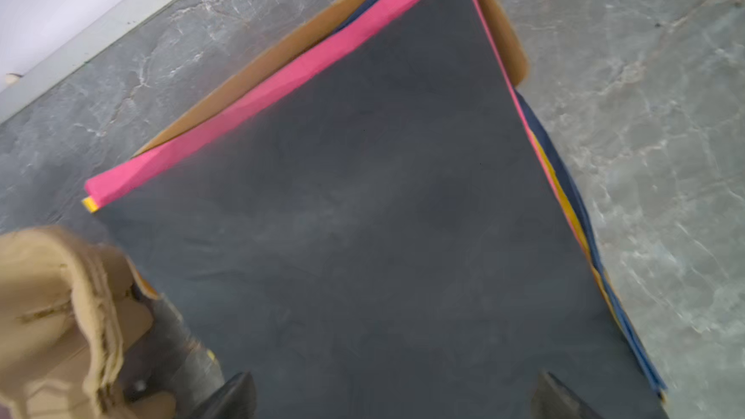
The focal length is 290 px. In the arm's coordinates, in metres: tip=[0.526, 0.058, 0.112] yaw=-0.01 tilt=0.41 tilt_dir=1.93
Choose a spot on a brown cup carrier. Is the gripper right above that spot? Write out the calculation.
Brown cup carrier: at (62, 317)
Where the gripper would land: (405, 323)
Gap right in the picture ~ -0.256 m
Gap up in the picture ~ -0.023 m (measured in the arm's xy plane; from this camera angle, the point appears above the landing spot)
Picture right, in the arm's axes = (cos(yaw), sin(yaw)) = (cos(-0.01), sin(-0.01)) = (1.000, -0.010)
Picture up, in the arm's axes = (-sin(yaw), cos(yaw)) = (0.010, 1.000)
Move = gap right * picture right + gap up * picture up = -0.256 * (1.000, -0.010) + (-0.023) * (0.010, 1.000) = (-0.256, -0.020) m
Goal = tip + move = (0.526, 0.058) + (-0.256, -0.020) = (0.270, 0.038) m
Length of the move = sqrt((-0.256)**2 + (-0.020)**2) = 0.257 m
Lined up (within 0.02 m)? 0.257 >= 0.02, so no
